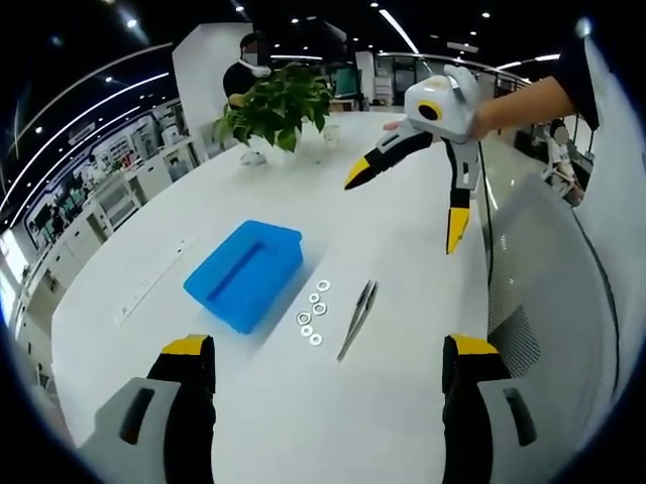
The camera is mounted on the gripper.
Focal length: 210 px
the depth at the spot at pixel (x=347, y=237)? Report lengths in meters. 0.372 m.
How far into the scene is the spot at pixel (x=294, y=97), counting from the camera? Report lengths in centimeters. 49.2 cm.
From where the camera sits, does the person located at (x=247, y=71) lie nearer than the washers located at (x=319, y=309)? Nope.
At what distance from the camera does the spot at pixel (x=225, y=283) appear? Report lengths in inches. 12.5 in.
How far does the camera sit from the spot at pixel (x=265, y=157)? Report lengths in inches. 28.4 in.
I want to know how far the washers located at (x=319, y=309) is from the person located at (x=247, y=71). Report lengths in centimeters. 153.5 cm.
